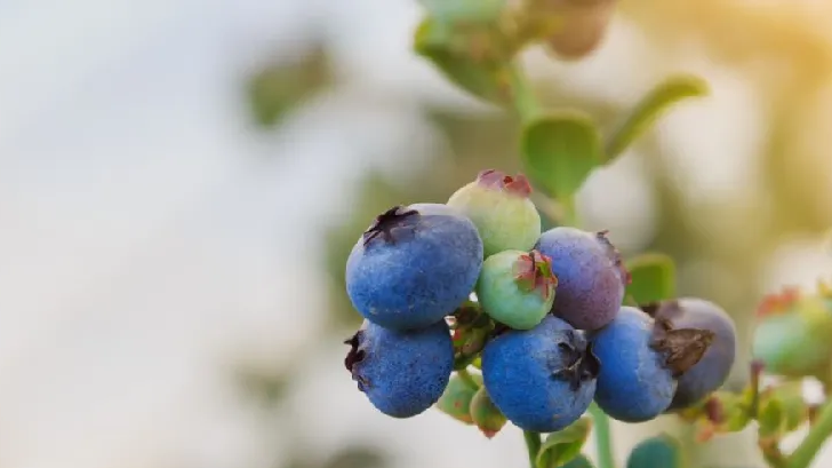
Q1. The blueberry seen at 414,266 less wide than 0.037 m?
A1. yes

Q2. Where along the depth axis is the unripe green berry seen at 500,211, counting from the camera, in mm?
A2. Around 199 mm.

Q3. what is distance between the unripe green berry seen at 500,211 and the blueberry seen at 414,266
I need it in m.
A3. Looks like 0.02 m.

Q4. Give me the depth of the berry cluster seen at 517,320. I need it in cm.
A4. The depth is 19 cm.

